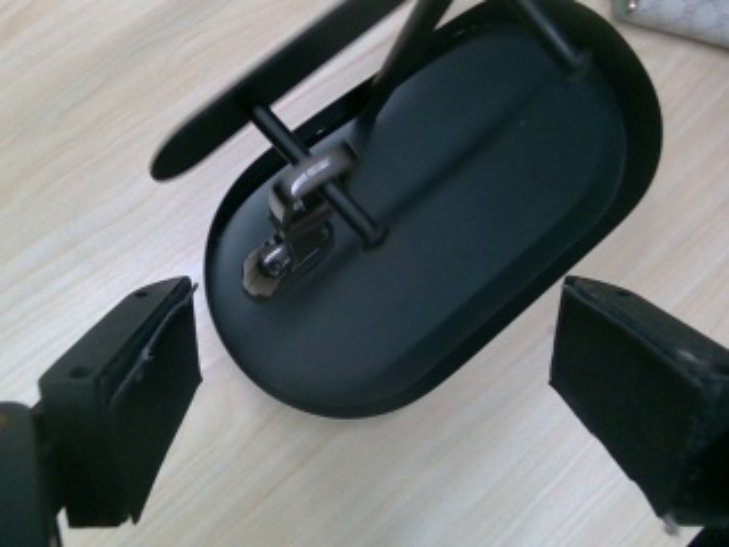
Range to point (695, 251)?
Close to 336 millimetres.

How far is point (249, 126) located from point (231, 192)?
46 millimetres

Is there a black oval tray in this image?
yes

